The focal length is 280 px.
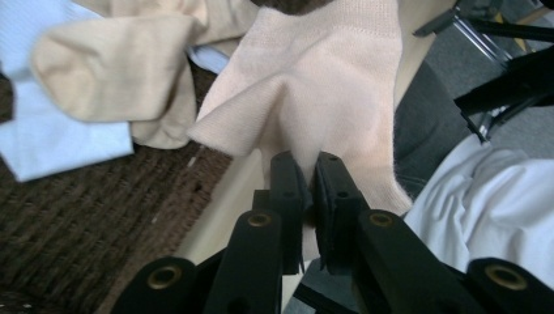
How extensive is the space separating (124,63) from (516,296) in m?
0.252

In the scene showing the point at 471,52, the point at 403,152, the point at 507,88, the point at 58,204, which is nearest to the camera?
the point at 58,204

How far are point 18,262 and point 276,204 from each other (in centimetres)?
26.0

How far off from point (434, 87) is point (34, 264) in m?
0.540

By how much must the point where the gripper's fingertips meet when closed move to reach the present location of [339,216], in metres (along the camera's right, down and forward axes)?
(0.007, 0.009, -0.037)

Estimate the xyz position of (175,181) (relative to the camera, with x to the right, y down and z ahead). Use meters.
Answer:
(-0.093, 0.022, 0.259)

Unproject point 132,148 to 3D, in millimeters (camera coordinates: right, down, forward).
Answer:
(-120, -7, 235)

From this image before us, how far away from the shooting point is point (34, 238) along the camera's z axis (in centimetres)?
22.6

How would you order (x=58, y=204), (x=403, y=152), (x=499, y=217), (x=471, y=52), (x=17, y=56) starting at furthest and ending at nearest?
(x=471, y=52), (x=403, y=152), (x=499, y=217), (x=58, y=204), (x=17, y=56)

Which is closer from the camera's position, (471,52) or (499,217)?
(499,217)

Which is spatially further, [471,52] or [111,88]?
[471,52]

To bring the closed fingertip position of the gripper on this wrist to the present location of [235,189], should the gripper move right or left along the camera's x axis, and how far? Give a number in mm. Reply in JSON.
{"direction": "left", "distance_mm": 51}

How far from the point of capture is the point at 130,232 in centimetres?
24.7

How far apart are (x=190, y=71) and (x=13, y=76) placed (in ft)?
0.422

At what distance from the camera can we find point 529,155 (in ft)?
4.434

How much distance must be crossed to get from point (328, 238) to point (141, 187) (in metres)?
0.216

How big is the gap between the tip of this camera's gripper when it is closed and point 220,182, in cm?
17.5

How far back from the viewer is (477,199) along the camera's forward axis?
1.184 feet

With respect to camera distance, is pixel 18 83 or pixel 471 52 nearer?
pixel 18 83

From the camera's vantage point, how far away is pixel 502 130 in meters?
1.287

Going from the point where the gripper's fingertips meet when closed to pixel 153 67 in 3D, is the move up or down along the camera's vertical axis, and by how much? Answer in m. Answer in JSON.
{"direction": "up", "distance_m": 0.079}

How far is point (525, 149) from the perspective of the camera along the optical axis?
1342 millimetres

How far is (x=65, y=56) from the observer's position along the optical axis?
0.217m

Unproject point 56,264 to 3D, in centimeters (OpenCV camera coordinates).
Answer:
(-18.1, 8.8, 23.0)

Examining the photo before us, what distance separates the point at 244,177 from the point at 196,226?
0.216 feet

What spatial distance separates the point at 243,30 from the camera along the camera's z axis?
25.0 cm

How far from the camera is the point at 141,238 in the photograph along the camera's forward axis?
249mm
